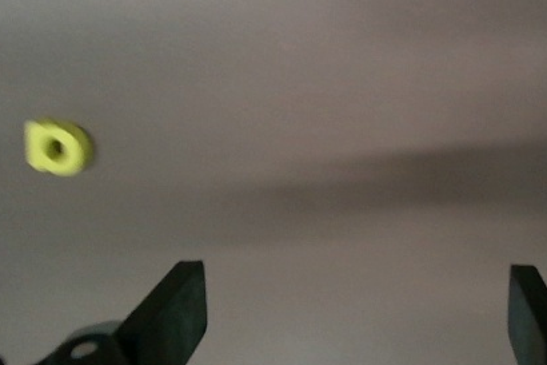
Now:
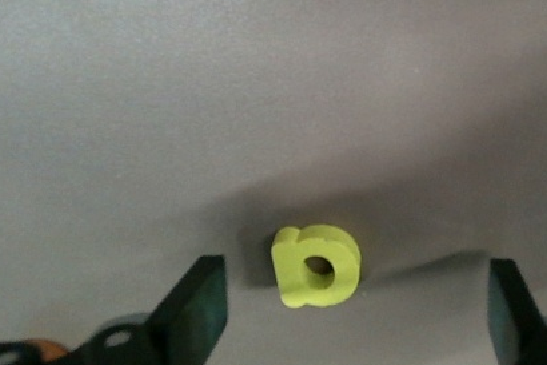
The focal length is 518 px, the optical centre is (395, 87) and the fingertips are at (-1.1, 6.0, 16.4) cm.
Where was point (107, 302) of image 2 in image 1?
out of view
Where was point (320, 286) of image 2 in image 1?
[56, 160]
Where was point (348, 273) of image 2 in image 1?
[74, 155]
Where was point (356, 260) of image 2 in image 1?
[80, 148]
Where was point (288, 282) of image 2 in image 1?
[35, 152]
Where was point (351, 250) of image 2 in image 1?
[78, 142]
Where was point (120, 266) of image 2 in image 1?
out of view
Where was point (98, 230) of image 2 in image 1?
out of view
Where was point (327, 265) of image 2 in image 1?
[63, 147]
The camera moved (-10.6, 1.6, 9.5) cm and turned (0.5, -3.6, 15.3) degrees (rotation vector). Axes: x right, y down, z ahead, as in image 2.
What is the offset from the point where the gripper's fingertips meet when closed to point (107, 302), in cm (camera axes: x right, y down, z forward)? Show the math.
In image 1: out of view, so can't triangulate
Depth ~ 16.5 cm
Right of the camera = (x - centre x) * depth / focal length = (107 - 395) * 16.5 / 518 = -9.2 cm
Down from the camera = (y - centre y) * depth / focal length = (302 - 87) * 16.5 / 518 = 6.8 cm
From the fingertips = (right, down, depth) - fingertips = (-9.2, 6.8, 16.5) - (-1.1, 6.0, 16.4) = (-8.1, 0.8, 0.1) cm
Would closing now pinch that exact spot? no
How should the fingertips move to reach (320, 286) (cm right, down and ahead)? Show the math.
In image 1: (56, 160)
Lens distortion: small
Without the rotation = (56, 160) rotated by (-0.5, 3.6, -15.3) degrees = (130, 242)
Disparity in x = 130 - 320 = -190 px
Pixels from centre = 130 - 395 = -265 px
Depth = (focal length * move right - pixels from centre * move ahead) / disparity = (518 * (-10.6) - (-265) * 9.5) / (-190) = (-5490.8 - (-2517.5)) / (-190) = -2973.3 / (-190) = 15.6 cm
Right of the camera = (x - centre x) * depth / focal length = (320 - 395) * 15.6 / 518 = -2.3 cm
Down from the camera = (y - centre y) * depth / focal length = (286 - 87) * 15.6 / 518 = 6.0 cm
From the fingertips = (right, down, depth) - fingertips = (-2.3, 6.0, 15.6) - (-1.1, 6.0, 16.4) = (-1.2, 0.0, -0.8) cm
Would closing now pinch that exact spot? yes
